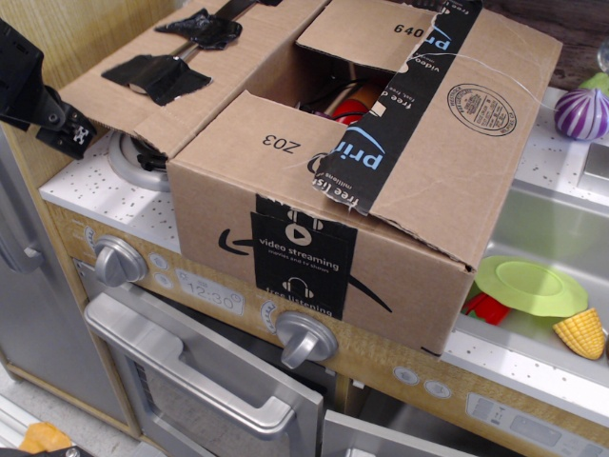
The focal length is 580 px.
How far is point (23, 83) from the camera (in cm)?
36.0
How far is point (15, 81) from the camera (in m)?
0.35
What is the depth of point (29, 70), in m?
0.36
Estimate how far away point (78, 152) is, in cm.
40.2
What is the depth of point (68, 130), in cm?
36.8
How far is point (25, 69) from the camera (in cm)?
35.7
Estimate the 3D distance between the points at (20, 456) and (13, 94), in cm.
21.5
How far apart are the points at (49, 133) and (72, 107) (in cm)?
2.3
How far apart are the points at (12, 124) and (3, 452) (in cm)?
25.4
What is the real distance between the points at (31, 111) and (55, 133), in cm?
1.9
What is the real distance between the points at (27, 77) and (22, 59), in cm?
1.3
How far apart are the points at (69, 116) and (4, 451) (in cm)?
20.6
